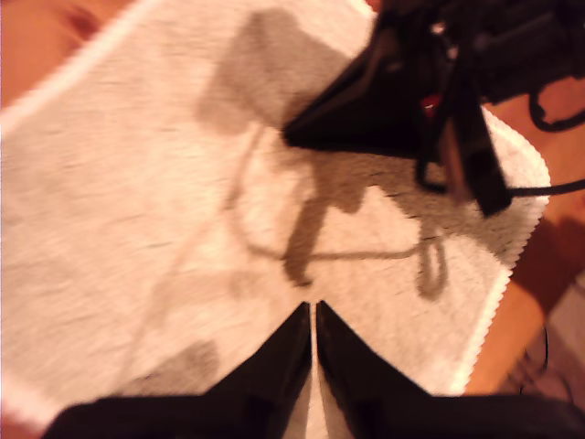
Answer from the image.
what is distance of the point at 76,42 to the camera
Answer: 20.0 centimetres
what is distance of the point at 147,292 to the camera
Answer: 18.8 centimetres
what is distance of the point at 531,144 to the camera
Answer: 30.5 centimetres
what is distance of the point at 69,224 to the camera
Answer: 18.2 centimetres
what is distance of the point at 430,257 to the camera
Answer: 25.0 centimetres
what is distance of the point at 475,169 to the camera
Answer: 14.6 centimetres
